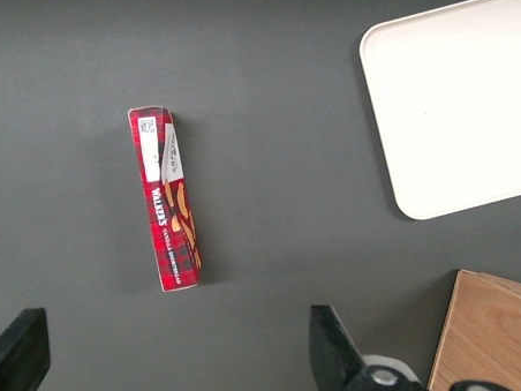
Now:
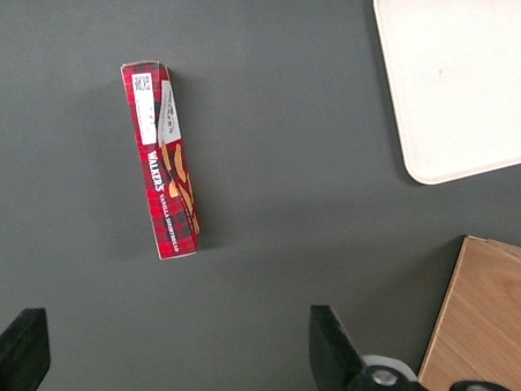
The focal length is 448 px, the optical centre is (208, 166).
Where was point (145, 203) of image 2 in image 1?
[149, 237]
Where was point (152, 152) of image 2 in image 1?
[156, 189]
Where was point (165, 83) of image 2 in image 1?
[168, 126]
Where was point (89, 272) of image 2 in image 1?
[95, 307]
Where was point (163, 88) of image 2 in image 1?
[166, 130]
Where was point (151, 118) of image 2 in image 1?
[155, 157]
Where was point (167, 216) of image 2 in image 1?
[170, 249]
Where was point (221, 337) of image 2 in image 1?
[223, 372]
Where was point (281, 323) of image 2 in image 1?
[282, 358]
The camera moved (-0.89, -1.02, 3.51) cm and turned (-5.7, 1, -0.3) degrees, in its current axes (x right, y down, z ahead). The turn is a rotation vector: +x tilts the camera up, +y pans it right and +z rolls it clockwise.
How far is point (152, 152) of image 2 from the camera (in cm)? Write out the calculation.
Same point in image 1: (156, 189)
Lens distortion: small
Without the rotation = (156, 189) rotated by (5.7, -1, 0.3) degrees = (148, 144)
Parallax in y = 144 - 152 = -8 px, too small to triangulate
Depth ≈ 46.8 cm
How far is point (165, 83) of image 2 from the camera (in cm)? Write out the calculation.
Same point in image 1: (168, 126)
Lens distortion: small
Without the rotation = (168, 126) rotated by (5.7, -1, 0.3) degrees = (160, 80)
Parallax in x = 160 - 165 = -5 px, too small to triangulate
Depth ≈ 49.4 cm
